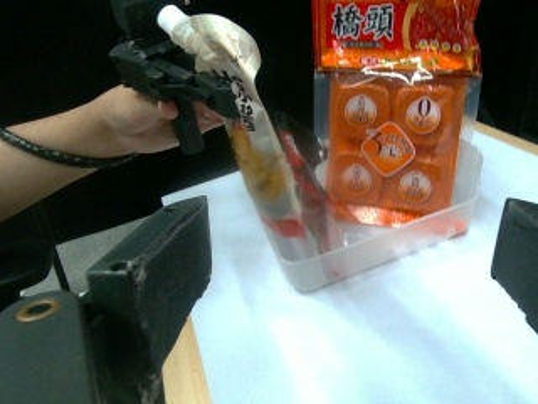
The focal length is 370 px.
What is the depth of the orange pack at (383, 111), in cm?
39.8
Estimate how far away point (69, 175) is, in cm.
38.6
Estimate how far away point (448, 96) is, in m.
0.374
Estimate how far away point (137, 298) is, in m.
0.065
